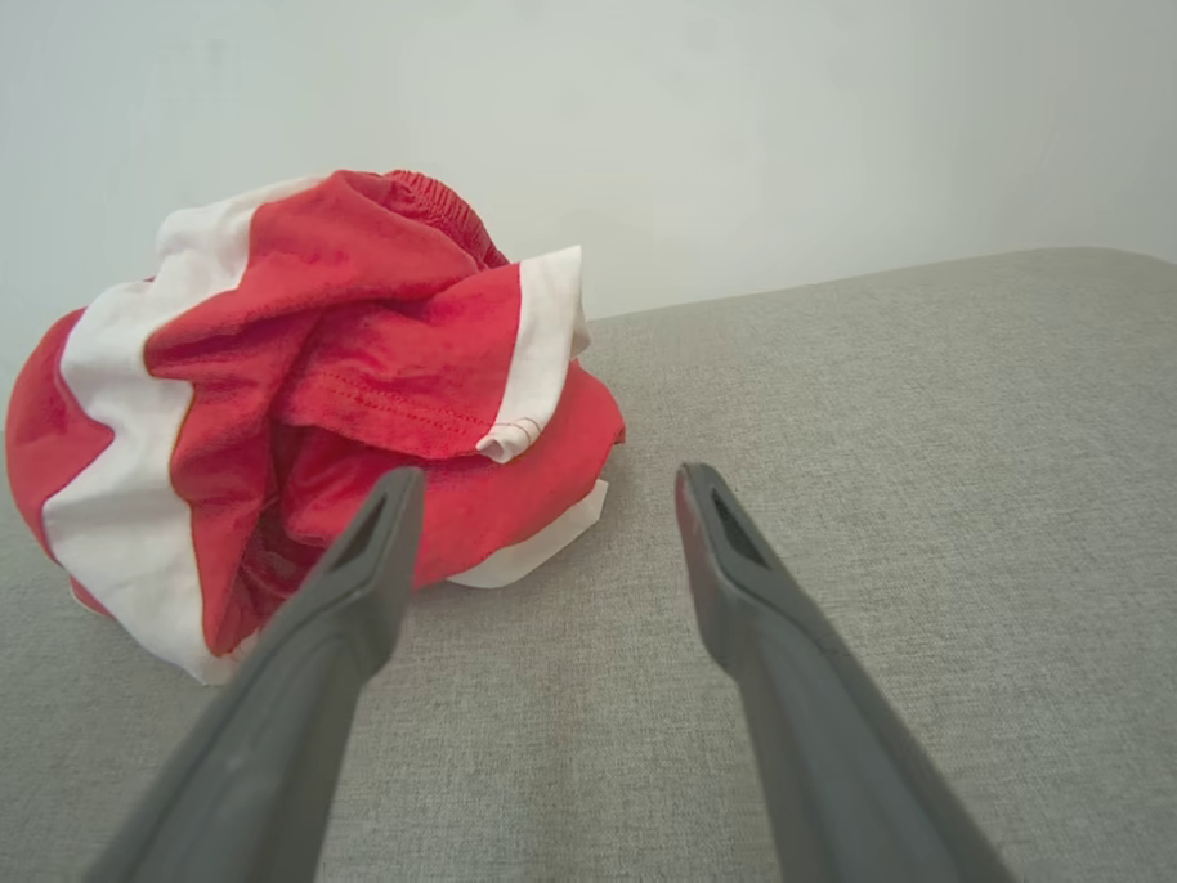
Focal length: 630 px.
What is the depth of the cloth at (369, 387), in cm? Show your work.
Actual size ~ 19.2 cm
Endpoints: (19, 509), (581, 314)
Size in pixels = sqrt((581 - 19)**2 + (509 - 314)**2) = 595 px
Distance = focal length * actual size / size in pixels = 630 * 19.2 / 595 = 20.3 cm
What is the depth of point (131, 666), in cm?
24.5
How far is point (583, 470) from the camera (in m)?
0.22
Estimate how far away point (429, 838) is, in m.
0.18
